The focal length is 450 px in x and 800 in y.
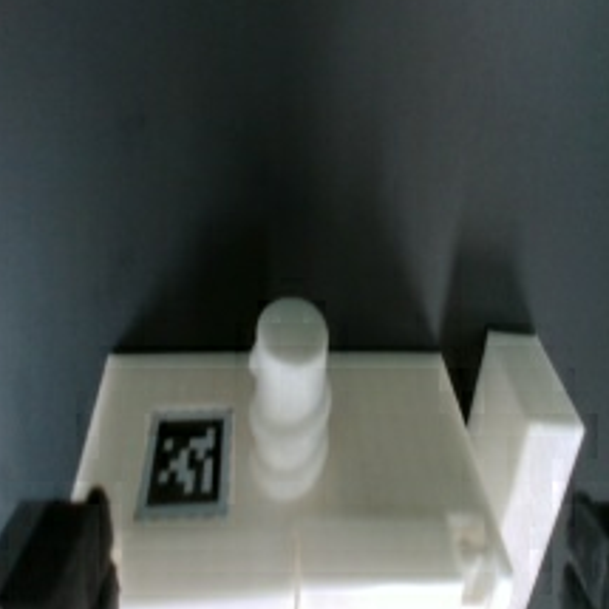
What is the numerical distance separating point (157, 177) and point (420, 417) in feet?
0.32

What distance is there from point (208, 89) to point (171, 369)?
5.6 cm

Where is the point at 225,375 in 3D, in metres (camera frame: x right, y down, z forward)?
(-0.027, 0.014, 0.155)

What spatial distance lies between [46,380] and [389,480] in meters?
0.12

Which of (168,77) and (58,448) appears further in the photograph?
(58,448)

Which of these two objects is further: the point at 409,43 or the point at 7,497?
the point at 7,497

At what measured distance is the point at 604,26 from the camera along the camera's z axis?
0.454 feet

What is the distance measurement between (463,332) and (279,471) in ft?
0.27

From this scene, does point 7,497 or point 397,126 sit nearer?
point 397,126

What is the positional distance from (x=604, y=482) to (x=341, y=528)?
0.481 feet

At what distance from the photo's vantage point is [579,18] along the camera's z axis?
0.14 meters

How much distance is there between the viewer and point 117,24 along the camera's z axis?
12.5cm

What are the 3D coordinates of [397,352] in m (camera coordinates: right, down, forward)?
(0.035, 0.010, 0.169)

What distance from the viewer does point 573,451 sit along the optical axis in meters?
0.15

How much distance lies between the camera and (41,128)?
13.1 cm

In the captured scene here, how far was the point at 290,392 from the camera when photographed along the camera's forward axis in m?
0.12

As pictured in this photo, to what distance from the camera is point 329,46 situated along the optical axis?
132mm

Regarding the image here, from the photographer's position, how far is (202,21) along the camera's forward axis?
127 mm

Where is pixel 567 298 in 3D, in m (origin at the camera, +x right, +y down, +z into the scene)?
(0.099, -0.001, 0.169)

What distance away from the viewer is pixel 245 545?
0.12 meters

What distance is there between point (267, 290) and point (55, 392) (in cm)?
7.7
